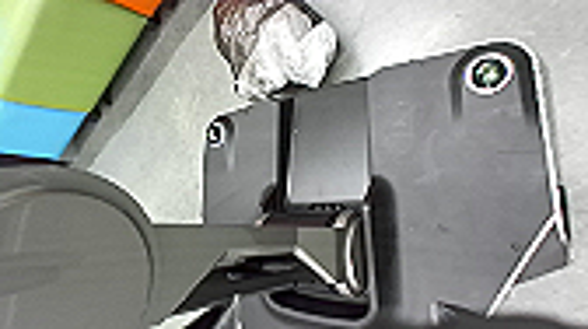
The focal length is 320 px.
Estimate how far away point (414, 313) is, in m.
0.445
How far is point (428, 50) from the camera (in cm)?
74.0
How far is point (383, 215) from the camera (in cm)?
48.3
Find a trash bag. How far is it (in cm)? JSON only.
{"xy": [274, 36], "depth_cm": 76.0}
